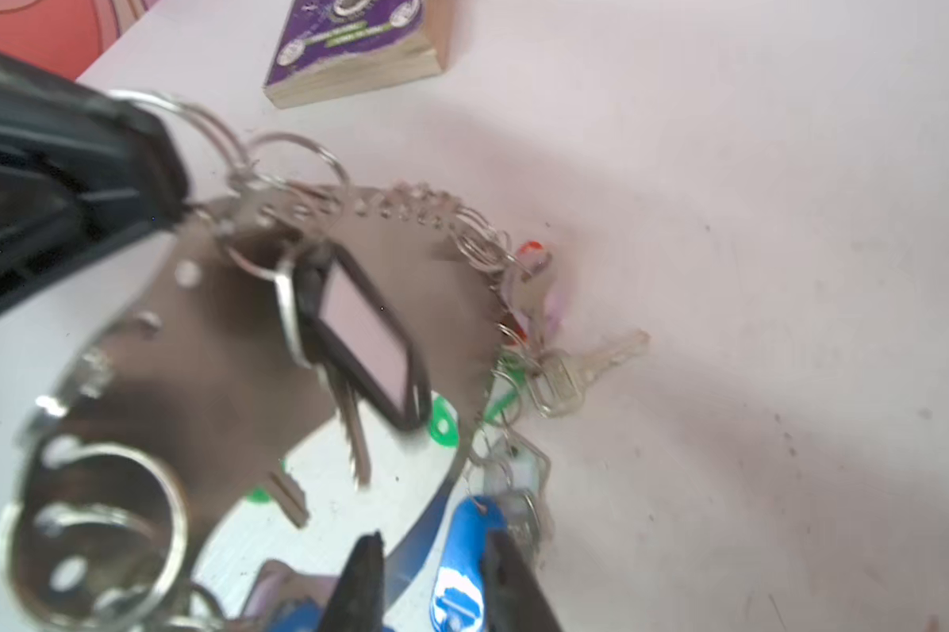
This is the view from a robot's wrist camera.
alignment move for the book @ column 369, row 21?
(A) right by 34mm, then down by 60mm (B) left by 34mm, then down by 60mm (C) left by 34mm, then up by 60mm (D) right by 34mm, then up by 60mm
C
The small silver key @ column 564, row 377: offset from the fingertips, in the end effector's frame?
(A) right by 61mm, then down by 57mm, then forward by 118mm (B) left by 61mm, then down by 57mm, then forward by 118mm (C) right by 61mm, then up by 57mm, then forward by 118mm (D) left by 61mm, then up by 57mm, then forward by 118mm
A
